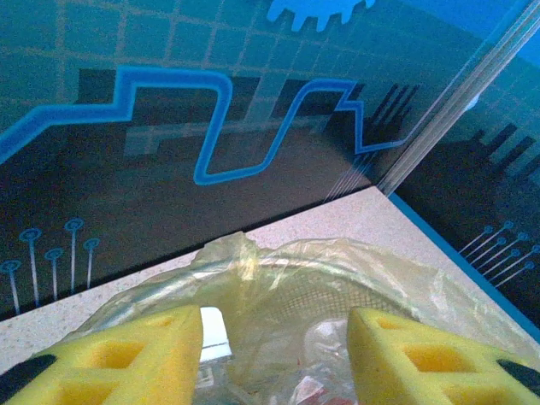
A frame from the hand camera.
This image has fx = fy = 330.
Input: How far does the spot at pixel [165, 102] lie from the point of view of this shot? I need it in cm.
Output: 29.3 centimetres
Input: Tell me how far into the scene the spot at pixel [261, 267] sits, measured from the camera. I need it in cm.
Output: 18.6 centimetres
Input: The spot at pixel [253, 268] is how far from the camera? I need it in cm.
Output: 18.3 centimetres
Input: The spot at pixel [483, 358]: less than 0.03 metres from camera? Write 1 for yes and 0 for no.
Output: 0
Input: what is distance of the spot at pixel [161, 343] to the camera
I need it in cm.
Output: 6.9 centimetres
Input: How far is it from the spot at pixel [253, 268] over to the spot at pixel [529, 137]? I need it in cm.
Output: 78.4 centimetres
